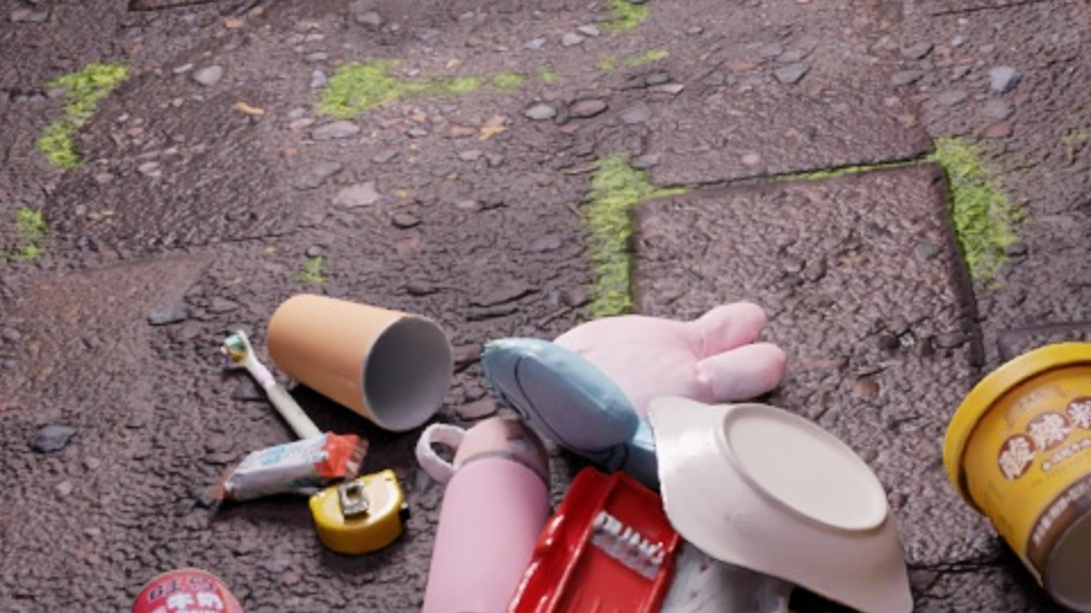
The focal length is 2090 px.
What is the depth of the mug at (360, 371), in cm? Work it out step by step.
Opposite edges: (266, 343), (450, 380)
Actual size ≈ 12.7 cm
Size in pixels = √((450 - 266)² + (380 - 343)²) = 188 px
Depth = focal length · actual size / size in pixels = 2090 · 12.7 / 188 = 141.2 cm
